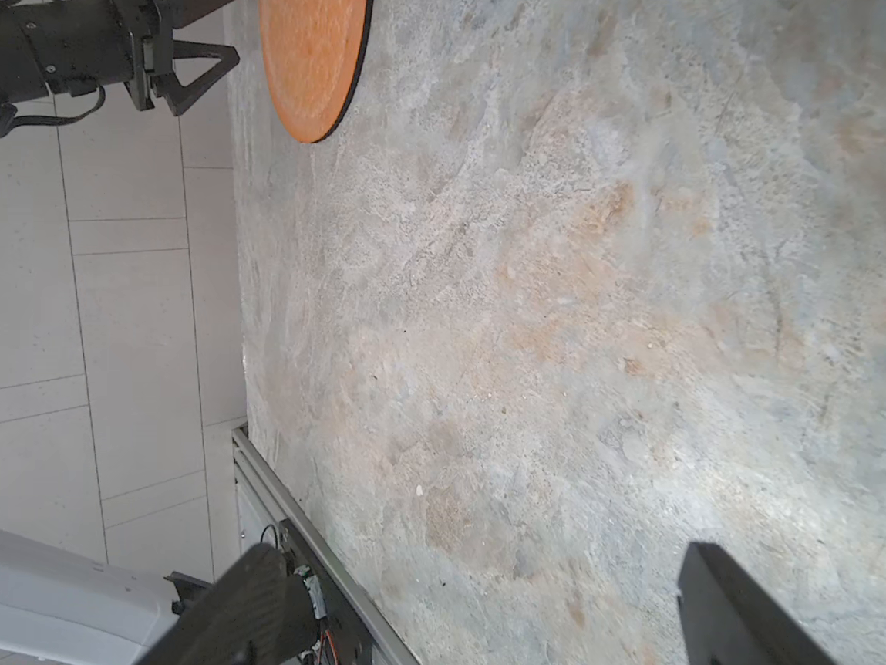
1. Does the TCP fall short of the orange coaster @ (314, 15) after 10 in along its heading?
Yes.
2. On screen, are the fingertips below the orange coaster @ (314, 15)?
Yes.
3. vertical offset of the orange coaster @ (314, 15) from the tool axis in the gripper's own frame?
Up: 2.8 in.
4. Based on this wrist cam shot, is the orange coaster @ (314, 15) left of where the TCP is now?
Yes.
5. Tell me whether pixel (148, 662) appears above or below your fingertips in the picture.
Below.
